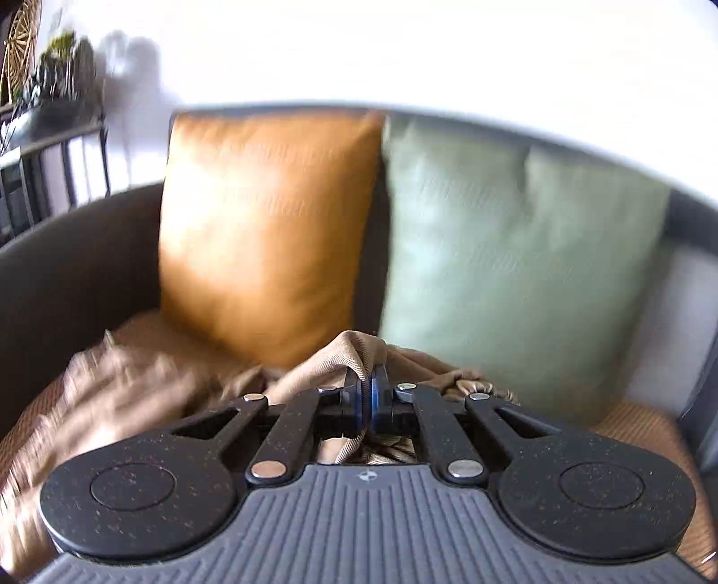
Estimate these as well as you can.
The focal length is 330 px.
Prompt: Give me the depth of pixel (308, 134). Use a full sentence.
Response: The distance between the lens and pixel (308, 134) is 16.3 in.

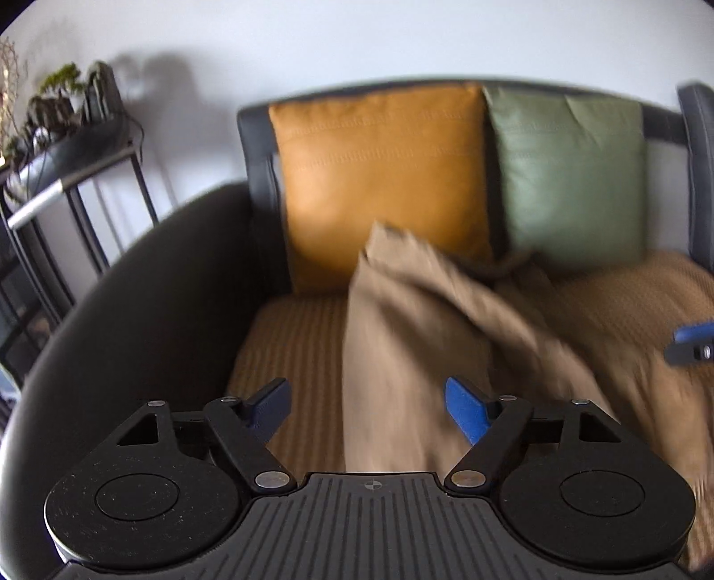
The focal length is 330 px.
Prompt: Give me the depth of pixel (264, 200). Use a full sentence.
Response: The distance between the lens and pixel (264, 200) is 28.0 in.

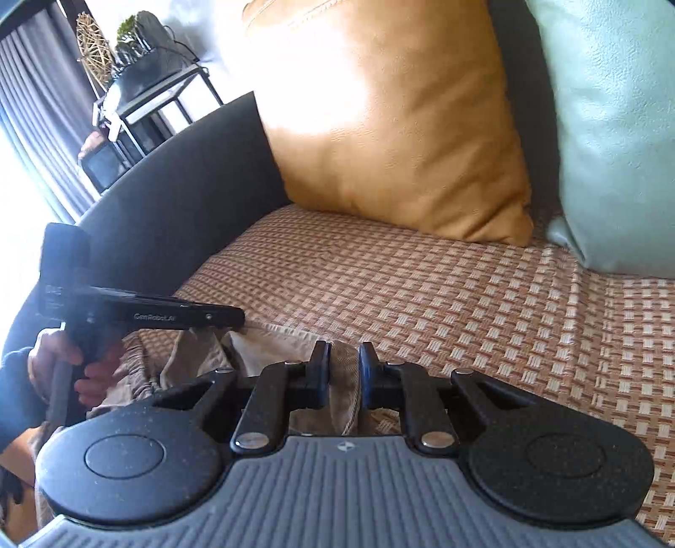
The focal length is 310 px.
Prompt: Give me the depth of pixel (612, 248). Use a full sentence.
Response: The distance between the lens and pixel (612, 248) is 9.1 in.

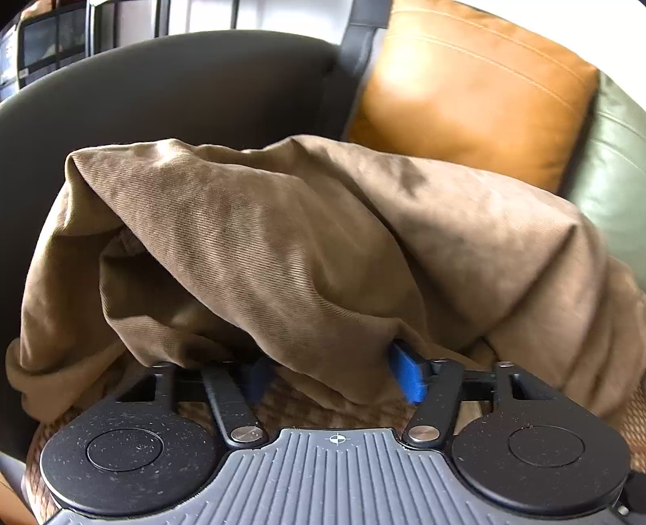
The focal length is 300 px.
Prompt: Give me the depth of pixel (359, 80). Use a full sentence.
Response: The distance between the lens and pixel (359, 80) is 21.1 in.

